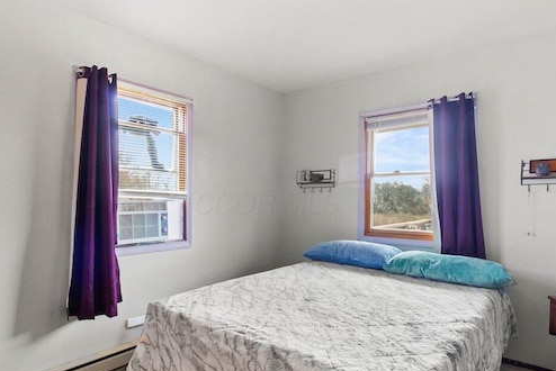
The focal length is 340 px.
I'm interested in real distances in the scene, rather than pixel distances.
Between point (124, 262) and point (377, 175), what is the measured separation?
8.11 ft

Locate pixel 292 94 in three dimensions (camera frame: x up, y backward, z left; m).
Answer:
(1.06, -4.14, -0.16)

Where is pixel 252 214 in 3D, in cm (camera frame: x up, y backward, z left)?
(-32, -375, 28)

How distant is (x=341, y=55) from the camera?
3121mm

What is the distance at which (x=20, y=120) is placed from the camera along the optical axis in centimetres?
211

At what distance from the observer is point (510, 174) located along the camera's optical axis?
2.78 m

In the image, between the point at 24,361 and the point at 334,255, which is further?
the point at 334,255

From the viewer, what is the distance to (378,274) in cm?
275

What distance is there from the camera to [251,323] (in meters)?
1.69

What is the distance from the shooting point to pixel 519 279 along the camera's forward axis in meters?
2.70

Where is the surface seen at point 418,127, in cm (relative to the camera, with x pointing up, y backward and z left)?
(54, -332, -131)

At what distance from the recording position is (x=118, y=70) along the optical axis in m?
2.62

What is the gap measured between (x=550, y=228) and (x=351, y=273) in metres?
1.48

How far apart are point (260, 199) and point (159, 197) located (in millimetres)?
1253

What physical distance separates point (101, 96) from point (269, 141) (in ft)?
6.49

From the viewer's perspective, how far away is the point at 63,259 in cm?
227

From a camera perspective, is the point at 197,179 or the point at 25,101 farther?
the point at 197,179

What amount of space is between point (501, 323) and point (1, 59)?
138 inches

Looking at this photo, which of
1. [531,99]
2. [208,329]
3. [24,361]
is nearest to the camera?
[208,329]

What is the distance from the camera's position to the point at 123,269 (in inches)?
102

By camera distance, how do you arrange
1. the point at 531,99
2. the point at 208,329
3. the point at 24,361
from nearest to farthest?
the point at 208,329
the point at 24,361
the point at 531,99

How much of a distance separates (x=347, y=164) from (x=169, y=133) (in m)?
1.81
